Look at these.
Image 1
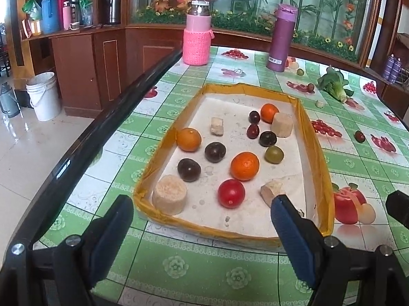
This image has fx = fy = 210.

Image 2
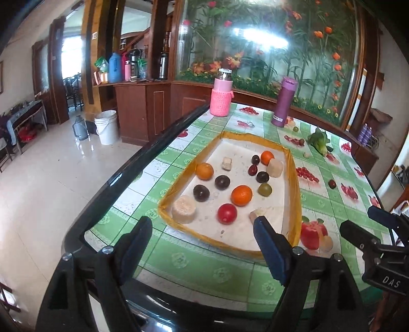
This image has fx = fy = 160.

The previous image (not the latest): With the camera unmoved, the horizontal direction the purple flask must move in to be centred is left.
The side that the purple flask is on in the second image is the right.
